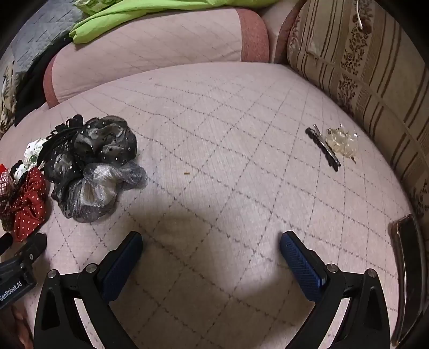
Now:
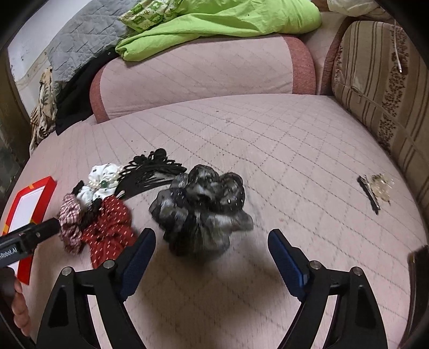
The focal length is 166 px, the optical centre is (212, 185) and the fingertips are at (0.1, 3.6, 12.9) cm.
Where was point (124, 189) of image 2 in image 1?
[45, 159]
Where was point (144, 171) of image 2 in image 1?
[61, 139]
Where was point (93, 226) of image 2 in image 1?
[19, 198]
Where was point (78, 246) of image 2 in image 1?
[10, 220]
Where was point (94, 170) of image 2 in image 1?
[28, 147]
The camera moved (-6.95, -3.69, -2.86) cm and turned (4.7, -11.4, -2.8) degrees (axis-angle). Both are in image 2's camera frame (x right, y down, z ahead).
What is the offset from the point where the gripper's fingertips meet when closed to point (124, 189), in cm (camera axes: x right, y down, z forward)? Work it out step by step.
Match in image 1: (45, 159)
Lens distortion: too large to triangulate
Estimated depth ≈ 20.1 cm
Right of the camera ≈ -11.8 cm
Down from the camera ≈ 0.6 cm
From the fingertips = (right, down, depth) - fingertips = (-11.8, 0.6, 20.1) - (0.1, 3.6, 12.9) = (-11.9, -3.0, 7.2) cm
Between the fingers? no
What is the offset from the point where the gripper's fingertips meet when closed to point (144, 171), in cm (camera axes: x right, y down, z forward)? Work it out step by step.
Match in image 1: (61, 139)
Lens distortion: too large to triangulate
Estimated depth ≈ 20.1 cm
Right of the camera ≈ -8.8 cm
Down from the camera ≈ -1.8 cm
From the fingertips = (right, down, depth) - fingertips = (-8.8, -1.8, 20.1) - (0.1, 3.6, 12.9) = (-8.9, -5.4, 7.2) cm
Between the fingers? no
